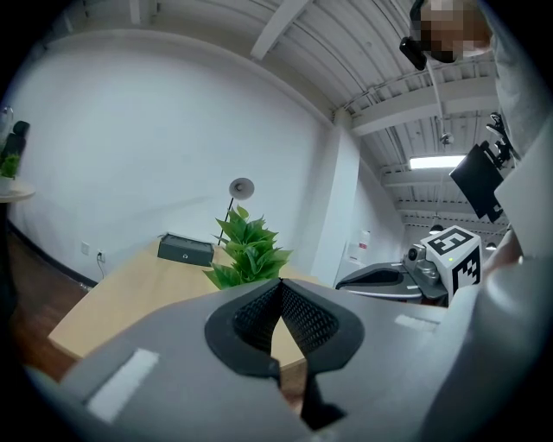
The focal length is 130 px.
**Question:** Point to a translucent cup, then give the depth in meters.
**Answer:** This image doesn't seem to have a translucent cup in it.

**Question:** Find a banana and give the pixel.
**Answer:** I can't spot any banana.

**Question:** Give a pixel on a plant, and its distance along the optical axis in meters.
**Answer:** 250,251, 0.26 meters

